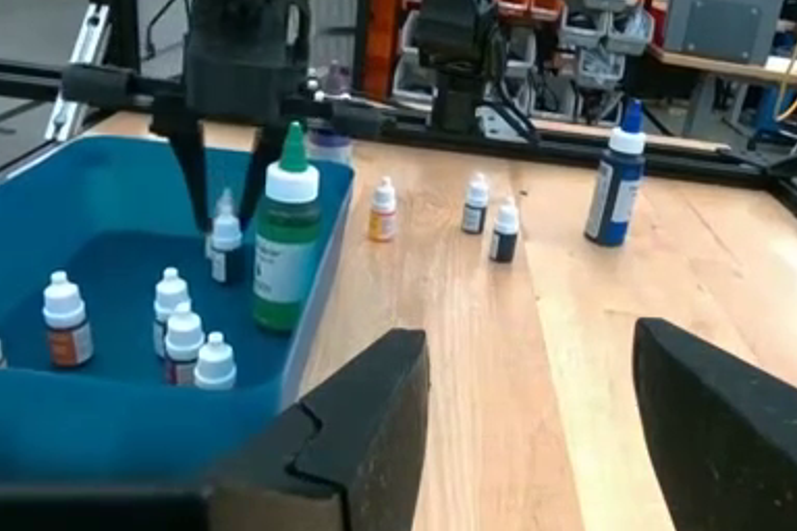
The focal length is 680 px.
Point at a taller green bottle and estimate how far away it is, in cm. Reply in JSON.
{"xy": [287, 208], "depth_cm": 34.4}
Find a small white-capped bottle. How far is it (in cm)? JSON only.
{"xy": [65, 310], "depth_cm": 31.1}
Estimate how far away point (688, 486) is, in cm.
8.6
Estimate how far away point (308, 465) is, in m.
0.060
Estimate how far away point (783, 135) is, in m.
3.649
